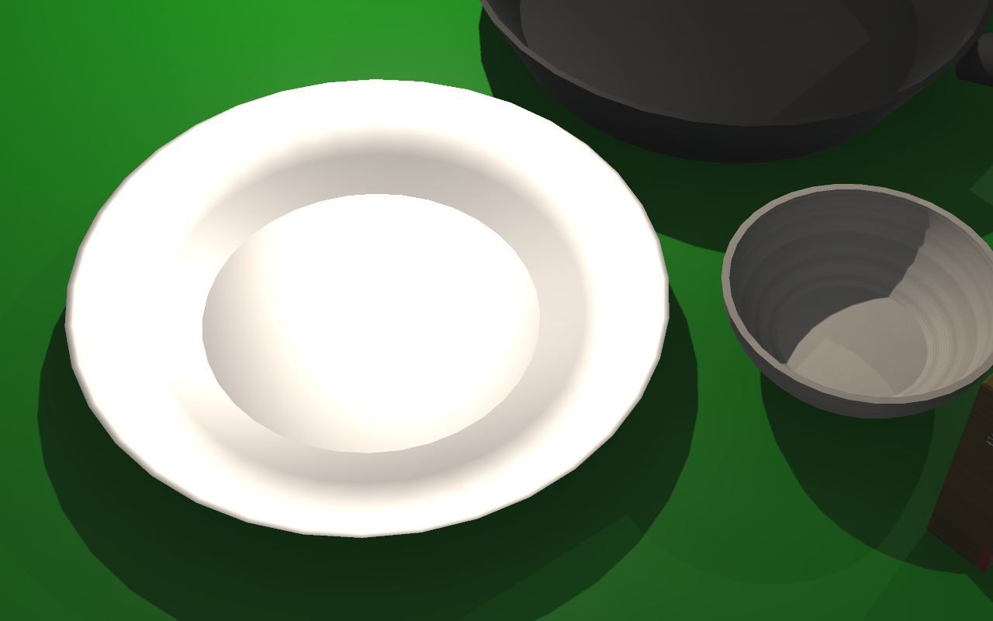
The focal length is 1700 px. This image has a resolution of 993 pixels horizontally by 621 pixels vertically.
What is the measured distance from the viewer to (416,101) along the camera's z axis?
72.8 centimetres

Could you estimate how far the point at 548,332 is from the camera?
66.6cm

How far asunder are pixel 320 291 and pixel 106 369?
0.093 meters

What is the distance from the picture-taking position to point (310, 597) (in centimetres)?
59.4

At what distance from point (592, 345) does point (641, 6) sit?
8.42 inches

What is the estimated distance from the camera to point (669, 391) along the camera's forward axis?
2.147 feet

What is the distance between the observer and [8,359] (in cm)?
66.1

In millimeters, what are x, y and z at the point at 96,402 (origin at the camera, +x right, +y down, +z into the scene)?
(-146, 34, 618)

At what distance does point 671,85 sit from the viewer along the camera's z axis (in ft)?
2.496

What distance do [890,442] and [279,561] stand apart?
23.2 centimetres

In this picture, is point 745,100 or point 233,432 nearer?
point 233,432

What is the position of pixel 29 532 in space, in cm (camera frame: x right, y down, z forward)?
(-16.8, 8.0, 61.0)

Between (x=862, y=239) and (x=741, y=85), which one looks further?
(x=741, y=85)

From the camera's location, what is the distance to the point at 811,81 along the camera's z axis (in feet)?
2.507

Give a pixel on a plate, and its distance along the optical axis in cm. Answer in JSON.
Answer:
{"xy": [367, 308], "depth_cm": 67.4}

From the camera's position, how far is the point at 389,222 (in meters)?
0.705

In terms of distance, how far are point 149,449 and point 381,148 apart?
18.1 cm
